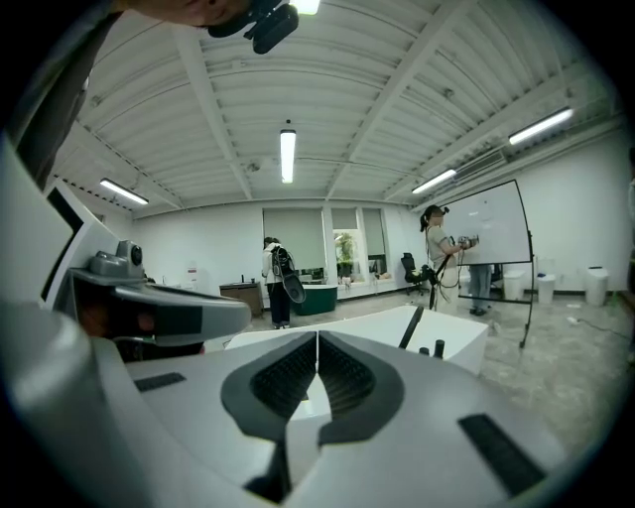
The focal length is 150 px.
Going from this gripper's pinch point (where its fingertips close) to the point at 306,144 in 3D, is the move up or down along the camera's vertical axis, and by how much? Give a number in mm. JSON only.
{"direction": "up", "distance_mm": 1791}

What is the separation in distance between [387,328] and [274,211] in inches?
136.92

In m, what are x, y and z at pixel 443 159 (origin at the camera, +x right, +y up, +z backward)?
(2.249, 1.777, -1.986)

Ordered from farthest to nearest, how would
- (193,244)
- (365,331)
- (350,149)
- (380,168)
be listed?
(193,244) > (380,168) > (350,149) > (365,331)

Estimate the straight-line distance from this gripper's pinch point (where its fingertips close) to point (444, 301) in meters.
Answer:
1.814

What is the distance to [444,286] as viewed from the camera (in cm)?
127.9

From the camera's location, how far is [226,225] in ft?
10.621

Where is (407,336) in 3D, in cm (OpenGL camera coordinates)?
(26.1, -23.7, -37.8)

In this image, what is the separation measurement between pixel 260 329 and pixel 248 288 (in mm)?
874

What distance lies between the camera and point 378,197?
386.0 centimetres

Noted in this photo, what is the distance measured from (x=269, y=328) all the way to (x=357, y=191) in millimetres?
3750

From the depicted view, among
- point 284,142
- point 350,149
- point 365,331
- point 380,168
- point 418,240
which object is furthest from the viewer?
point 418,240

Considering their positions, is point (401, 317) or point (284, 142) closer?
point (401, 317)

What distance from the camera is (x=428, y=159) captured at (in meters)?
2.268

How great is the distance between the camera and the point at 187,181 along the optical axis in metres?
2.240

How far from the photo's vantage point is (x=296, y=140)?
189.0 centimetres

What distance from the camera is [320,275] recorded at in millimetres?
3806

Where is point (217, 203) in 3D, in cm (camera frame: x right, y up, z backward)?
(-239.3, 125.1, -305.3)

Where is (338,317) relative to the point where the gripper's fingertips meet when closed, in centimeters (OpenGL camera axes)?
(37.3, -107.4, -258.6)

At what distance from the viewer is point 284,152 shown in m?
1.714

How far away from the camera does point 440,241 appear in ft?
4.165

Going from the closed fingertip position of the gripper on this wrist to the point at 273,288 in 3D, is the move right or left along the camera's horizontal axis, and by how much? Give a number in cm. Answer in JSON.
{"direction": "left", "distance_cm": 70.7}

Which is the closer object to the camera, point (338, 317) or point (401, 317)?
point (401, 317)

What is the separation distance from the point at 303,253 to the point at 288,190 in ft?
5.134

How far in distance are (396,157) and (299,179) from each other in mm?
1993

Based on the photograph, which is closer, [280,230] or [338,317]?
[338,317]

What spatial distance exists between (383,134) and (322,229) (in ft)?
8.219
